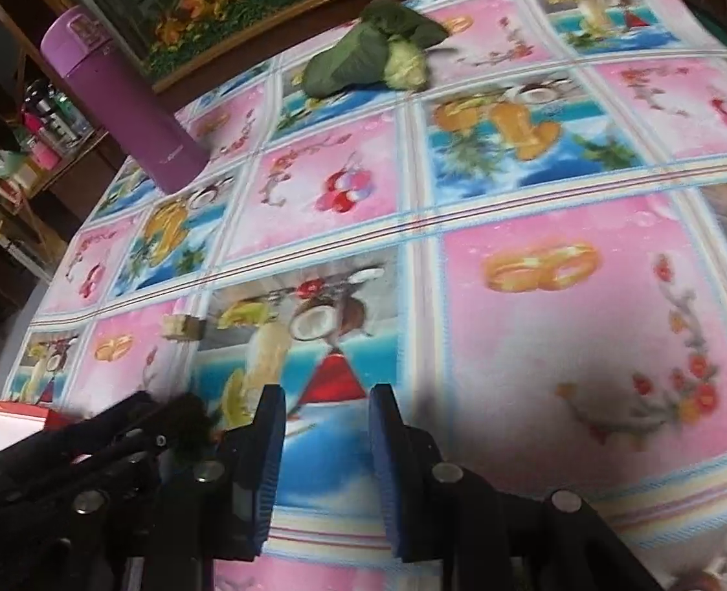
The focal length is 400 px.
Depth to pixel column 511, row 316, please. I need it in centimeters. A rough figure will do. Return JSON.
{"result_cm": 16}
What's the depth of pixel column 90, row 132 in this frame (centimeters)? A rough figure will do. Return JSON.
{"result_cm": 124}
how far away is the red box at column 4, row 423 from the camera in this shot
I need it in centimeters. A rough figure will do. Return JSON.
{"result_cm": 25}
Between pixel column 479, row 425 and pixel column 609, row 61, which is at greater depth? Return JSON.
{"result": "pixel column 609, row 61"}
